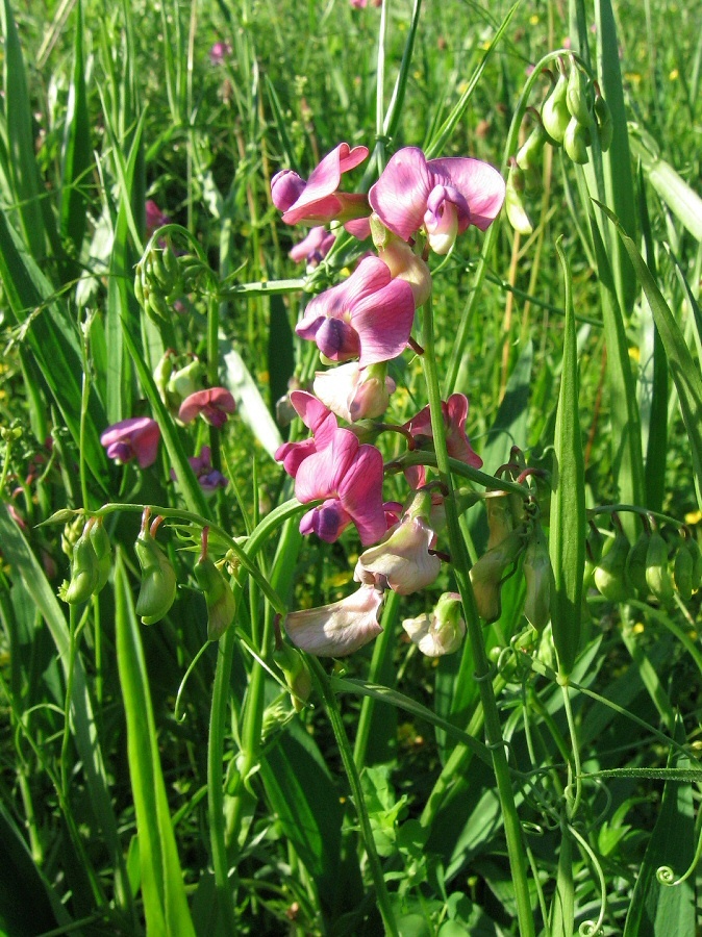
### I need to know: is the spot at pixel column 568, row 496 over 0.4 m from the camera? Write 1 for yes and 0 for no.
0

